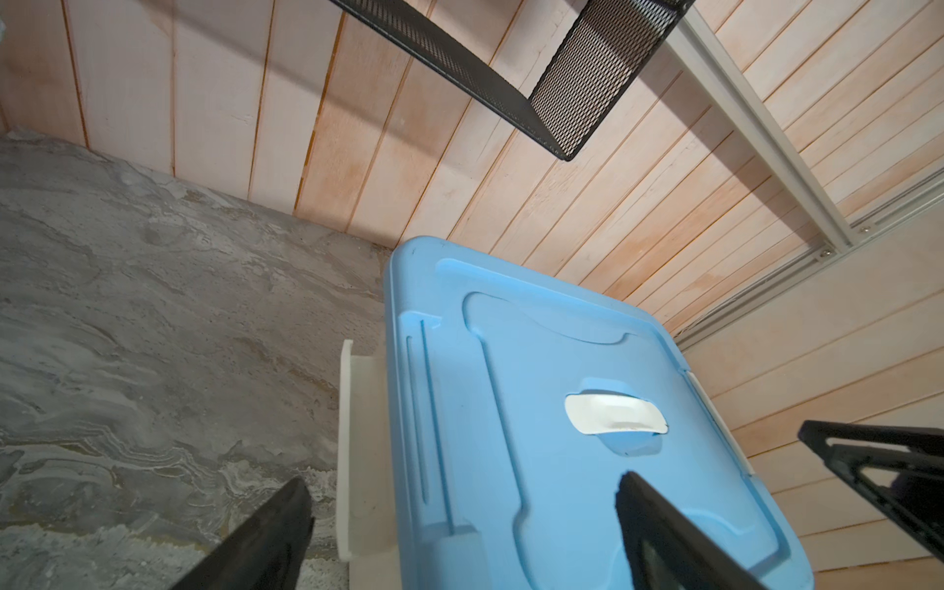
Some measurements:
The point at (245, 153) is 6 cm above the floor.
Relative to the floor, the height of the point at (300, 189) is 4 cm.
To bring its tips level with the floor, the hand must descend 22 cm.
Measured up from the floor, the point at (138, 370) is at 0 cm.
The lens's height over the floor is 31 cm.
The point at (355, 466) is 14 cm above the floor.
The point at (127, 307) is 0 cm above the floor.
